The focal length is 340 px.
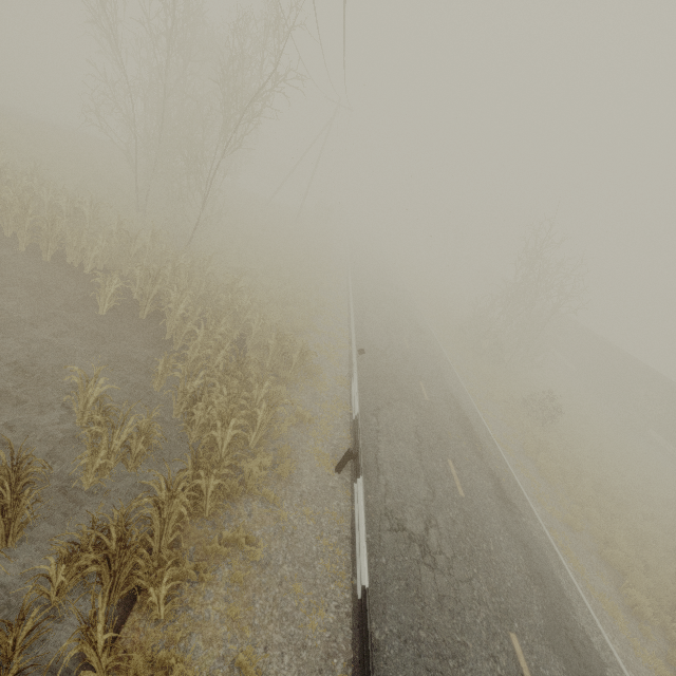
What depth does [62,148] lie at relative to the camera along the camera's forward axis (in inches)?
794

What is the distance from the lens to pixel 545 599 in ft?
28.8

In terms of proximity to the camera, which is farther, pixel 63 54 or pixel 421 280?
pixel 63 54

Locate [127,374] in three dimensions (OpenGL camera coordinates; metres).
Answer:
(-5.62, -0.97, -9.02)

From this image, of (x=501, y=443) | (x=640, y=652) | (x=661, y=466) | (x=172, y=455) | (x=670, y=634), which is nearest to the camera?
(x=172, y=455)

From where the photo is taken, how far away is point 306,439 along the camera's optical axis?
984cm

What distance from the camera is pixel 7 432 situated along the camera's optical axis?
6504mm

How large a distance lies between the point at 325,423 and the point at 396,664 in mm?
5863

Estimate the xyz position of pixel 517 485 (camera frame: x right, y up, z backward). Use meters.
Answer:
(6.91, -5.68, -13.04)

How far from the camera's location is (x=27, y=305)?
30.6ft

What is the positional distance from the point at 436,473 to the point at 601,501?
10.0 meters

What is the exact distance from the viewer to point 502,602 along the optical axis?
8000mm

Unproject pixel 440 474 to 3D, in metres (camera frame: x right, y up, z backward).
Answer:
(3.37, -4.48, -11.06)

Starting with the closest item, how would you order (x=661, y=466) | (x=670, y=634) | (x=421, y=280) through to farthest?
(x=670, y=634)
(x=661, y=466)
(x=421, y=280)

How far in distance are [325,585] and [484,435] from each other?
35.9 feet

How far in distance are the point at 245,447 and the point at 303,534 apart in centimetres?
249

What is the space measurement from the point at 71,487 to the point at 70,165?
19.5 metres

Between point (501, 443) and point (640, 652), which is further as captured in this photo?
point (501, 443)

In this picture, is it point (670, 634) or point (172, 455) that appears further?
point (670, 634)

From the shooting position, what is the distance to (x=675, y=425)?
26734 mm

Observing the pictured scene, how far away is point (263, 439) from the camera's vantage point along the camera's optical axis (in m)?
8.74
